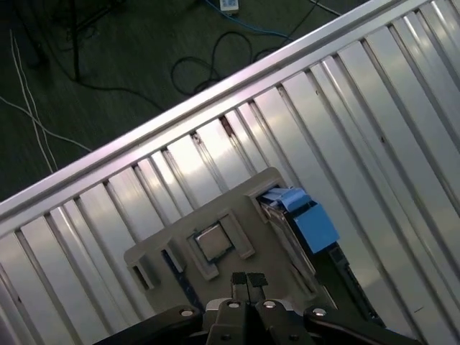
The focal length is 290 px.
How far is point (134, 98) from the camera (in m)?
1.191
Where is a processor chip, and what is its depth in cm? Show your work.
Position in the image: (211, 242)
Edge pixels: (206, 229), (221, 255)
Size in pixels = √((221 - 206)² + (255 - 229)²) = 30 px
Actual size ≈ 3.4 cm
Depth = focal length · actual size / size in pixels = 290 · 3.4 / 30 = 32.9 cm
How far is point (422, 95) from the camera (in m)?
0.350
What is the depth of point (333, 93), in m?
0.349
